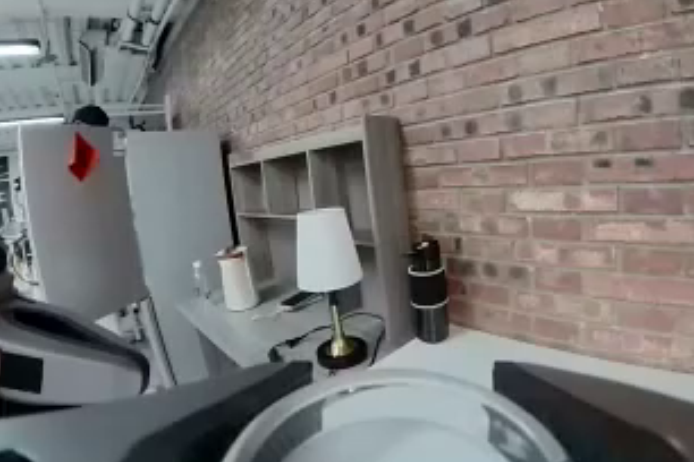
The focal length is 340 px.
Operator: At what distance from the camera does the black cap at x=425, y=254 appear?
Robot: around 31.6 in
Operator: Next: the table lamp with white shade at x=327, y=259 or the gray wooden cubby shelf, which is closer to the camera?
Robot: the table lamp with white shade
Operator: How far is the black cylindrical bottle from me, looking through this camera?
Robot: around 31.5 in
